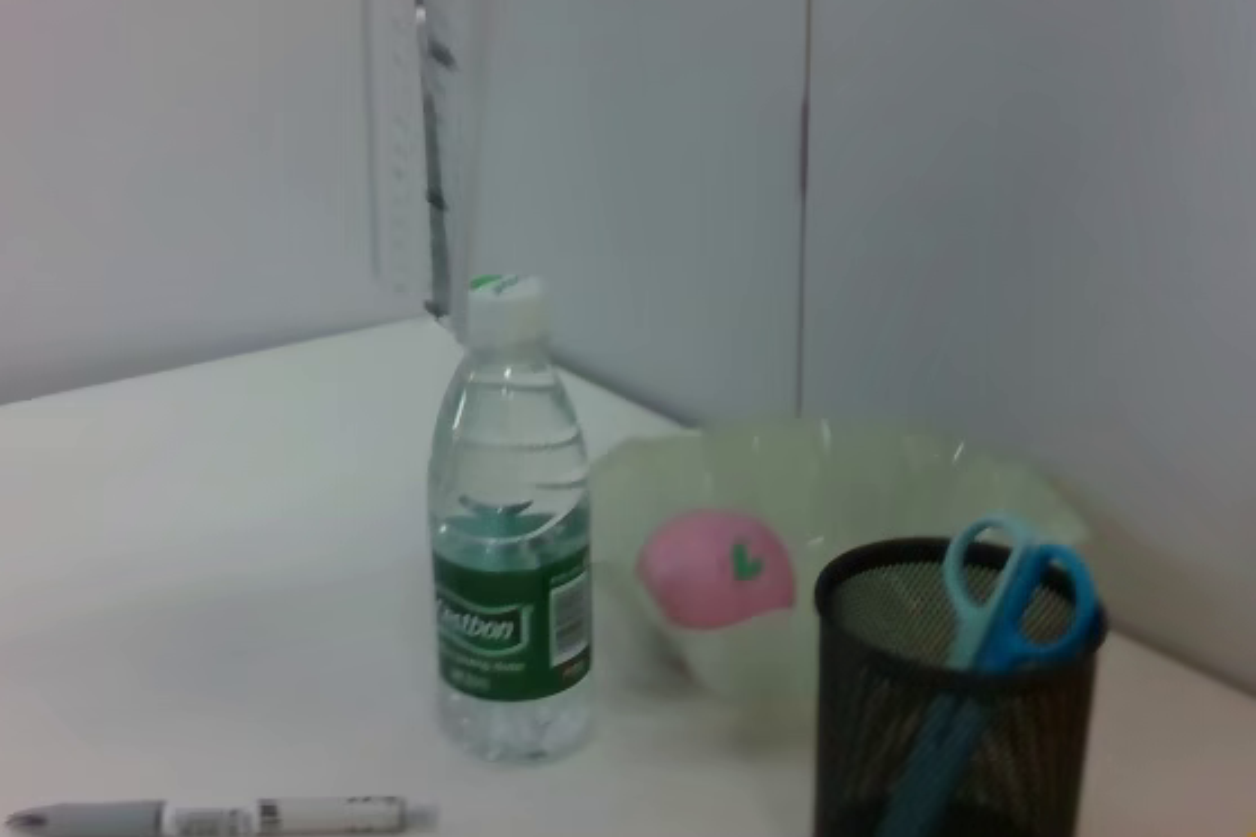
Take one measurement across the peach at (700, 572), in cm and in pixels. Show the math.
Physical size ≈ 6.2 cm
Endpoints: (646, 589), (786, 547)
Size in pixels = √((786 − 646)² + (589 − 547)²) = 146 px
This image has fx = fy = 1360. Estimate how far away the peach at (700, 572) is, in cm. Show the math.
Distance = focal length × physical size ÷ size in pixels = 1360 × 6.2 ÷ 146 = 57.8 cm
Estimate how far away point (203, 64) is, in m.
0.93
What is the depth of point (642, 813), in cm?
48.4
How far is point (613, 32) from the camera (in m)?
0.81
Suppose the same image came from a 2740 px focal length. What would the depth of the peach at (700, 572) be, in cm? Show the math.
Distance = focal length × physical size ÷ size in pixels = 2740 × 6.2 ÷ 146 = 116.4 cm
